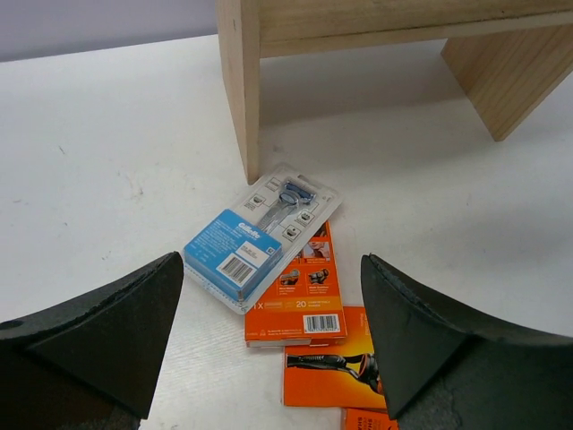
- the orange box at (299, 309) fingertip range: 21.6 cm
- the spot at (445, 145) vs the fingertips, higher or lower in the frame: higher
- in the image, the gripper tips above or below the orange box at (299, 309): above
